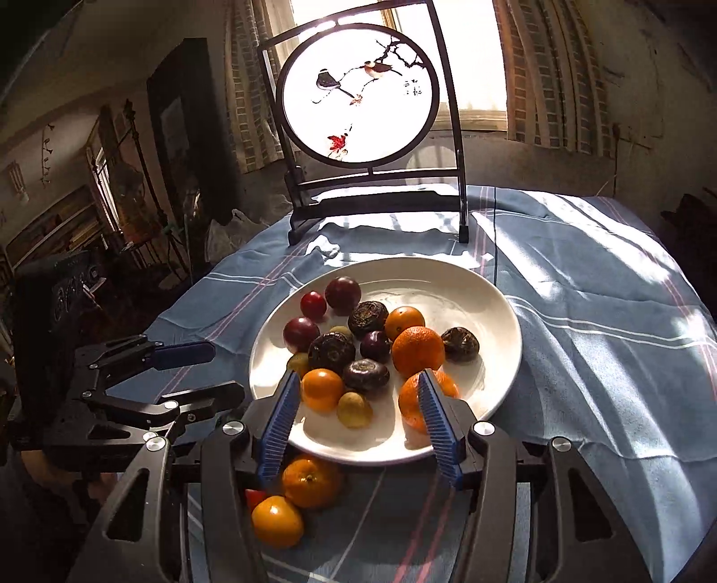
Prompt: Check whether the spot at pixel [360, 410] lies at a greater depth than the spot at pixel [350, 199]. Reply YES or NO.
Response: NO

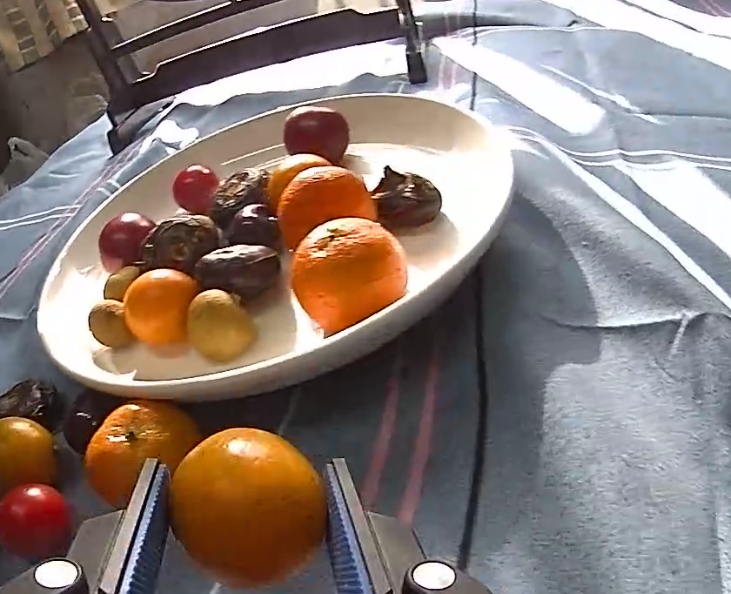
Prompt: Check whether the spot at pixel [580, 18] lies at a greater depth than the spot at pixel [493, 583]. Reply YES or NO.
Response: YES

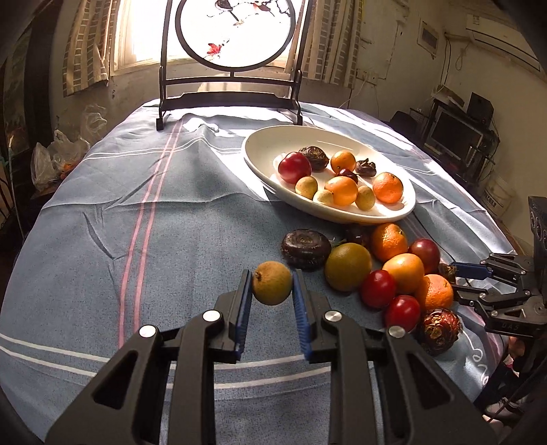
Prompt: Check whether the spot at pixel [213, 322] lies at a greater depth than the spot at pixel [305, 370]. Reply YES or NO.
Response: NO

